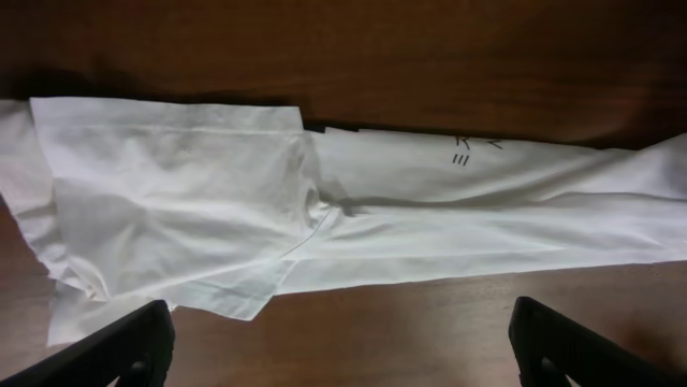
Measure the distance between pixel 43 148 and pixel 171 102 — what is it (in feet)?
0.311

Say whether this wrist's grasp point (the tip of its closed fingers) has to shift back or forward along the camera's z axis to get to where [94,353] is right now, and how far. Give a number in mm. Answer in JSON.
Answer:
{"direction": "back", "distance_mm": 29}

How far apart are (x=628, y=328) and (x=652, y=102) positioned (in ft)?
0.779

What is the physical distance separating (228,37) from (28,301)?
0.888ft

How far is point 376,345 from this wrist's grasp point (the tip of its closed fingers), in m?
0.270

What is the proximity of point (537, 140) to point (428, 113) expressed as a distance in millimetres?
105

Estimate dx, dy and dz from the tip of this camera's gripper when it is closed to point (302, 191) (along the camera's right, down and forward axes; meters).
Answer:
(-0.034, -0.036, 0.185)

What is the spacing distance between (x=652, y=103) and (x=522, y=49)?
0.139 metres

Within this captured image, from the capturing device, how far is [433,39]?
27.4 centimetres

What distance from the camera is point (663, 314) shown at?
37.4 centimetres

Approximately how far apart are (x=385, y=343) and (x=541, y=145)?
0.234m

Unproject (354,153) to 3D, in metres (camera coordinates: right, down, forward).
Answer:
(0.008, -0.033, 0.278)

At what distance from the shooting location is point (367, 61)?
273 millimetres

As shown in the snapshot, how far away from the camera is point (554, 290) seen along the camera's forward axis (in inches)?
13.71

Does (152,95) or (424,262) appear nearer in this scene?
(152,95)

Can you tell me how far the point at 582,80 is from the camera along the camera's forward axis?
29.8 centimetres

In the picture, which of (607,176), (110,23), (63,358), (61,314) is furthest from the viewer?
(607,176)

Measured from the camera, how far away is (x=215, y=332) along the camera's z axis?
1.026 feet

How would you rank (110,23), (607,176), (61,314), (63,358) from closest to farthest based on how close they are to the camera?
(63,358) → (110,23) → (61,314) → (607,176)

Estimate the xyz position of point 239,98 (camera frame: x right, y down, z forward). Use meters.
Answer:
(-0.081, -0.074, 0.267)

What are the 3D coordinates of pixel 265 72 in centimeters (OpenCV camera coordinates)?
(-6.1, -9.3, 26.5)

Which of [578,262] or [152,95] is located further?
[578,262]

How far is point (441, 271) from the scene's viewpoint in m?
0.326

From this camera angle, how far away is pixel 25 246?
0.273 m

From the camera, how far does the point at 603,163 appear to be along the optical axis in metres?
0.315

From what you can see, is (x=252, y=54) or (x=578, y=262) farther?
(x=578, y=262)

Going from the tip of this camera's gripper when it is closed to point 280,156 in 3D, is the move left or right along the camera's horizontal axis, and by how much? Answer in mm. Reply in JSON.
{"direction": "left", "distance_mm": 50}
